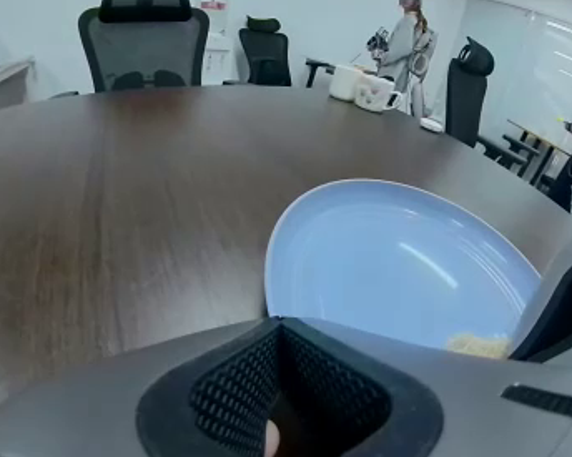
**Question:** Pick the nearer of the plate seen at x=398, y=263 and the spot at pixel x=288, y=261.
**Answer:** spot at pixel x=288, y=261

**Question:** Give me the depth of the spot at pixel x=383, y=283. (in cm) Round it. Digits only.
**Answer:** 19

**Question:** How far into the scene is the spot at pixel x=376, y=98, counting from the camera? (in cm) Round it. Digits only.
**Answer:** 63

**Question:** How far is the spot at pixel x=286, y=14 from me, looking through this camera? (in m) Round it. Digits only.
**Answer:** 2.23

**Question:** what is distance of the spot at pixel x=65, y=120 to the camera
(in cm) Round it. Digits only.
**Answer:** 32

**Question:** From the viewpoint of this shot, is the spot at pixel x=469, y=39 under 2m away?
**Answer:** Yes.

